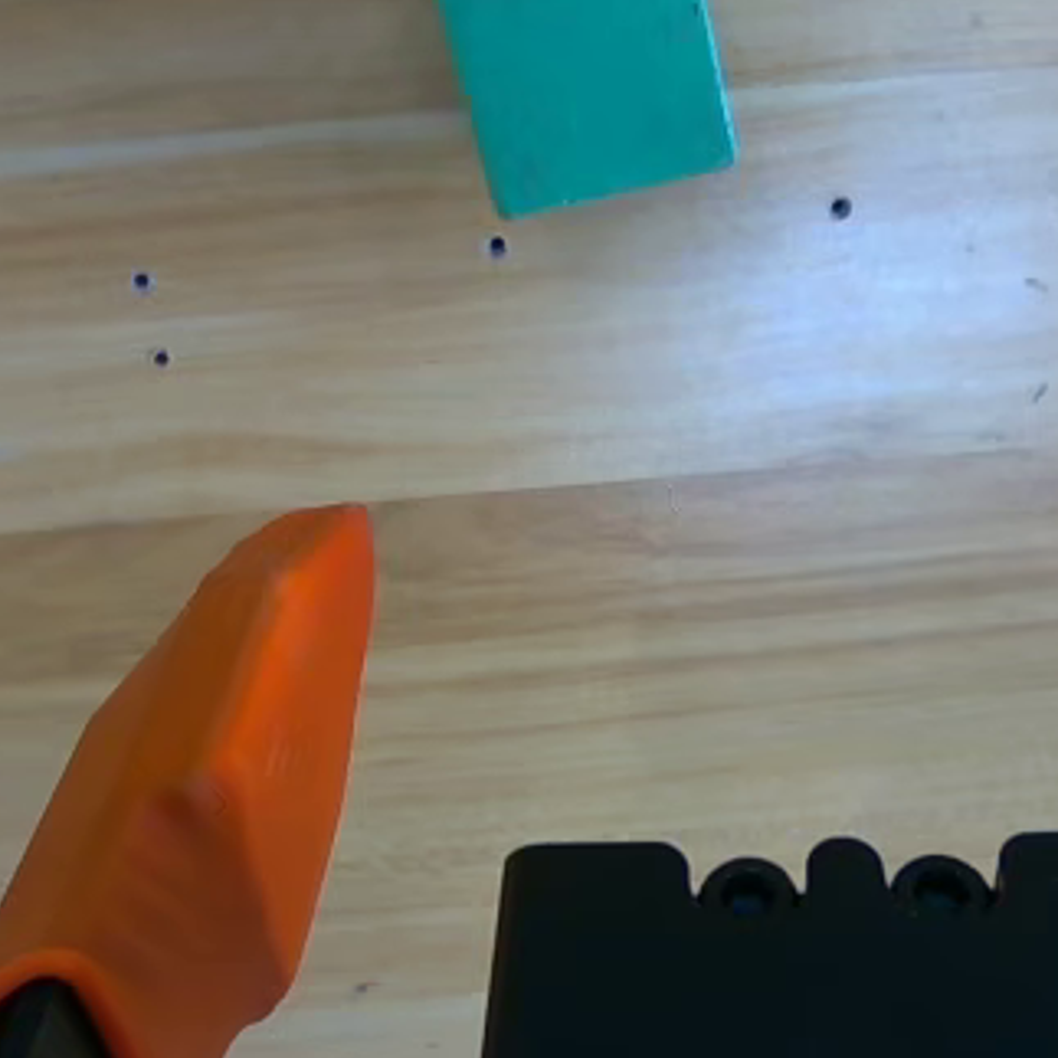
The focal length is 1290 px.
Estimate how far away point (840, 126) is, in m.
0.246
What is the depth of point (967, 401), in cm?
27.0
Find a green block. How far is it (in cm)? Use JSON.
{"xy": [584, 50], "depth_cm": 19.9}
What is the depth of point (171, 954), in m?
0.092
